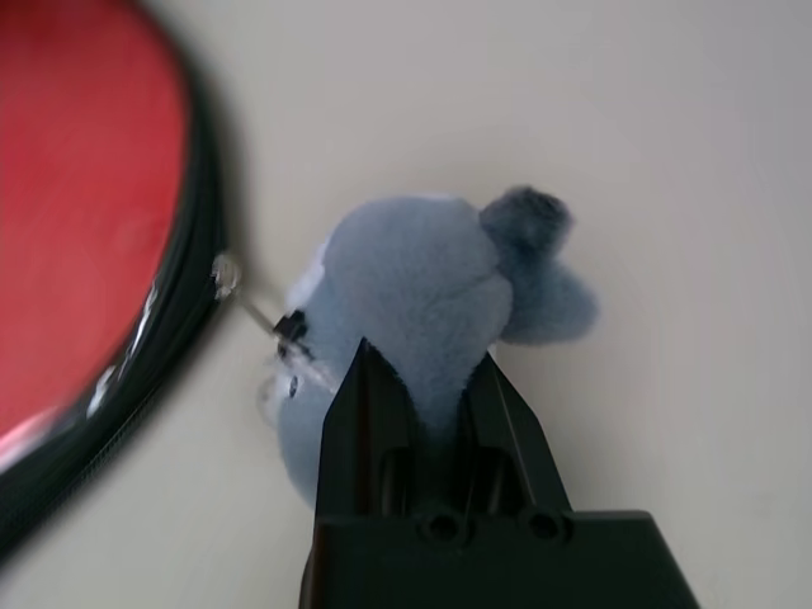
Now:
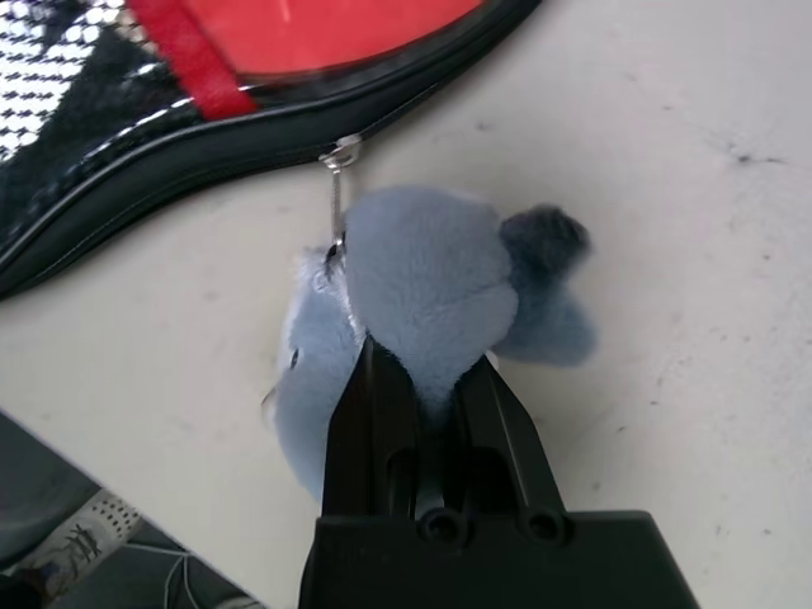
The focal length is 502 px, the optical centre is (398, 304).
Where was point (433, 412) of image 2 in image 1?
moved
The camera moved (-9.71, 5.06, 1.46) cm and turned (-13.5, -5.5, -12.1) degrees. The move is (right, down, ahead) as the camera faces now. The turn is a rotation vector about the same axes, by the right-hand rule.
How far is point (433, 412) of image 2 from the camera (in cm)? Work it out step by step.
In image 1: it moved, so can't triangulate
Depth by eye ≈ 11.0 cm
